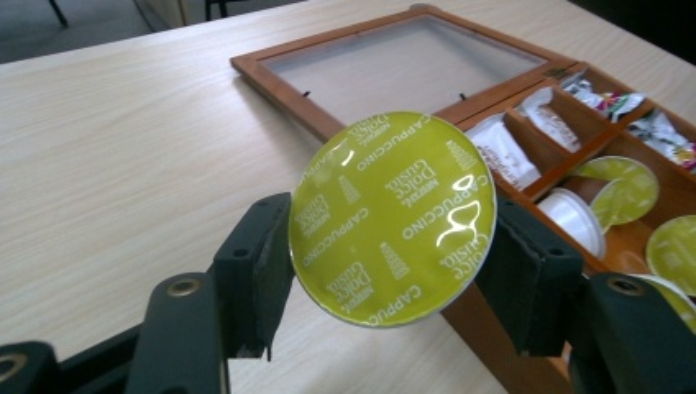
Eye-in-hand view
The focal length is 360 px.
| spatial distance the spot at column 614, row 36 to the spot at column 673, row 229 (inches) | 15.7 |
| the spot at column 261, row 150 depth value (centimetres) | 27.7 |
